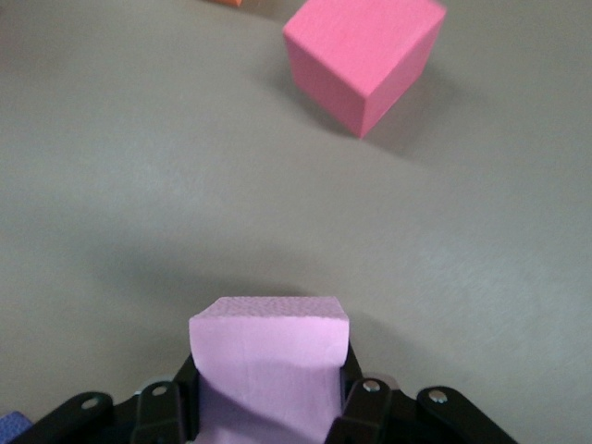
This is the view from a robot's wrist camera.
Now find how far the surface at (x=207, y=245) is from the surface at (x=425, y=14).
7in
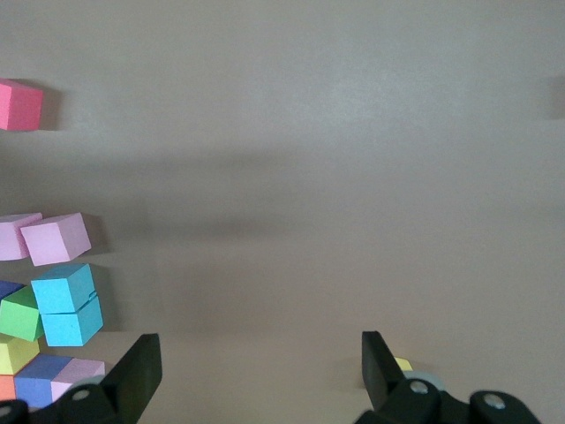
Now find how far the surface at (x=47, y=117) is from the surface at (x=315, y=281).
20in
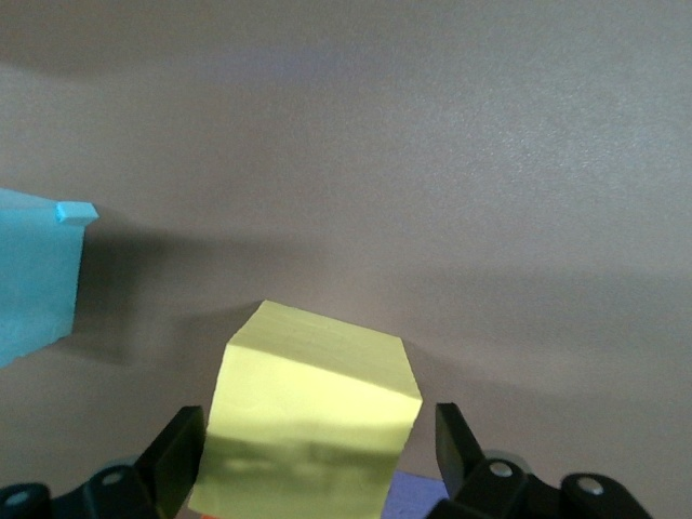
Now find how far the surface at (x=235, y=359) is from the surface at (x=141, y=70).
5in
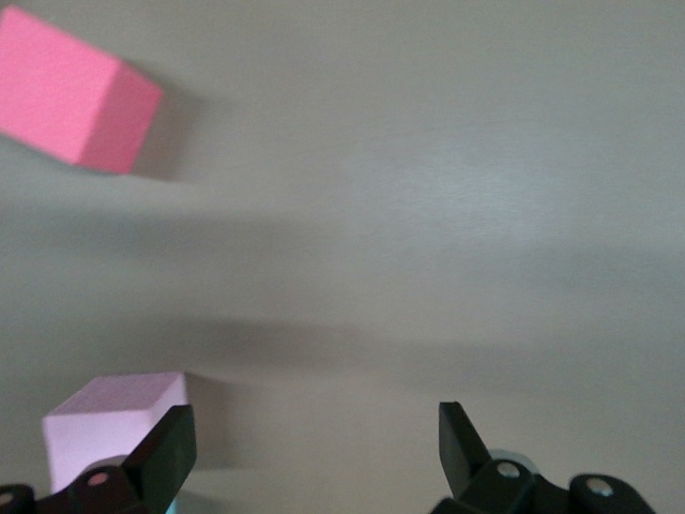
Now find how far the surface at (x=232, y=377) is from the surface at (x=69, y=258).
5in
